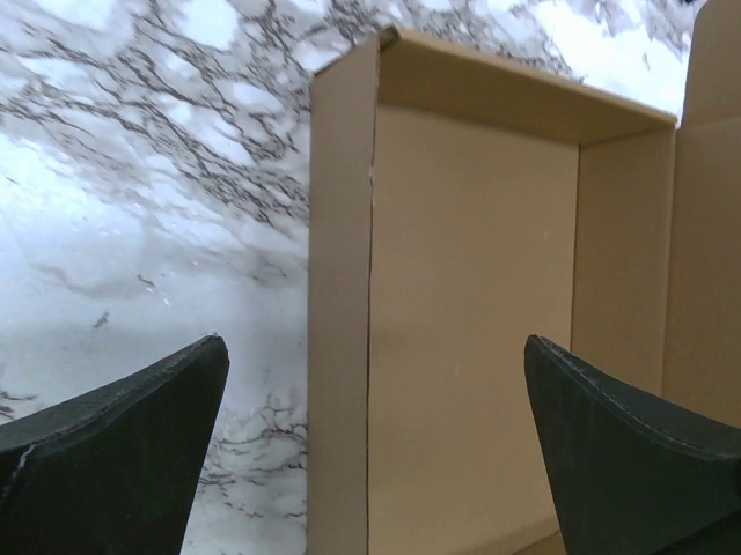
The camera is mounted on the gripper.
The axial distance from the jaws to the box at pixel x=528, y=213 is 5.2 inches.
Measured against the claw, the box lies right.
